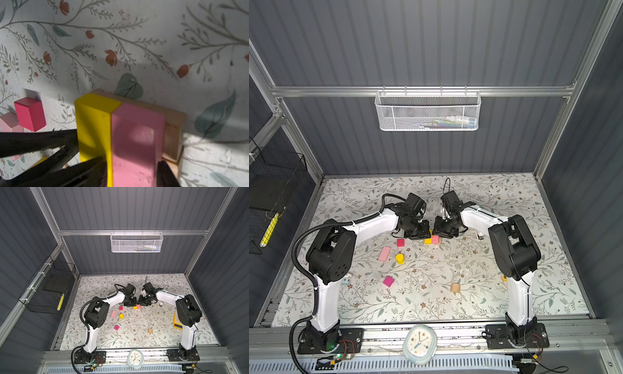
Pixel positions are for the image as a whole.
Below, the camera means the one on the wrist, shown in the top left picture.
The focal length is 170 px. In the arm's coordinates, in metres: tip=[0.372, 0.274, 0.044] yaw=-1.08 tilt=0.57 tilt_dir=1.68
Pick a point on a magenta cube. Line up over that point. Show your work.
Magenta cube: at (29, 114)
Going straight down, the gripper lands at: (133, 165)
Error right in the image ≈ -0.135 m
Error up in the image ≈ -0.011 m (measured in the arm's xy plane; from this camera angle, the point appears above the landing spot)
Image right, in the arm's axes = (cos(yaw), sin(yaw)) = (cos(-1.08), sin(-1.08)) = (0.471, -0.882)
Image up, in the arm's axes = (-sin(yaw), cos(yaw)) = (0.882, 0.471)
Move = error right × image right + error up × image up = -0.135 × (0.471, -0.882) + (-0.011) × (0.882, 0.471) = (-0.073, 0.114) m
New position = tip + move = (0.372, 0.274) + (-0.073, 0.114) = (0.299, 0.388) m
Length of the move = √((-0.073)² + 0.114²) = 0.135 m
Lined up before the move (within 0.02 m)? 0.135 ≥ 0.02, so no
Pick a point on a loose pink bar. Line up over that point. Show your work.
Loose pink bar: at (8, 121)
Going straight down, the gripper lands at: (133, 165)
Error right in the image ≈ -0.202 m
Error up in the image ≈ -0.040 m (measured in the arm's xy plane; from this camera angle, the point appears above the landing spot)
Image right, in the arm's axes = (cos(yaw), sin(yaw)) = (cos(-1.08), sin(-1.08)) = (0.471, -0.882)
Image up, in the arm's axes = (-sin(yaw), cos(yaw)) = (0.882, 0.471)
Move = error right × image right + error up × image up = -0.202 × (0.471, -0.882) + (-0.040) × (0.882, 0.471) = (-0.130, 0.159) m
New position = tip + move = (0.372, 0.274) + (-0.130, 0.159) = (0.242, 0.433) m
Length of the move = √((-0.130)² + 0.159²) = 0.205 m
Lined up before the move (within 0.02 m)? 0.205 ≥ 0.02, so no
